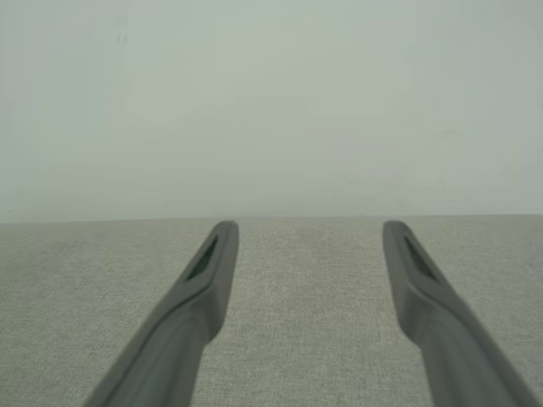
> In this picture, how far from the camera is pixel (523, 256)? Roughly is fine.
14 inches
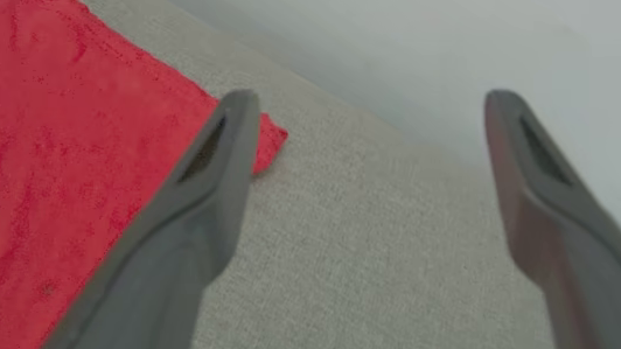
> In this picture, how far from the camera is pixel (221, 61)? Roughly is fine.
17 inches
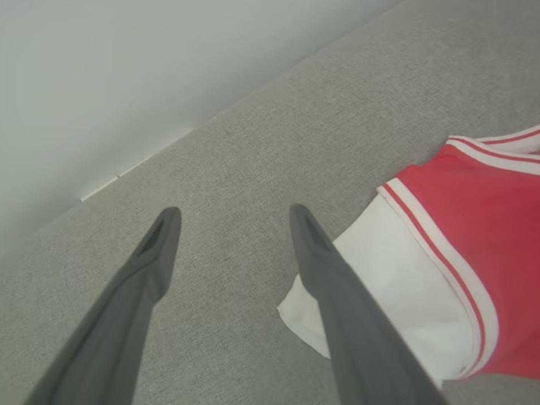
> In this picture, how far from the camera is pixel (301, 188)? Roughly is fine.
10 inches
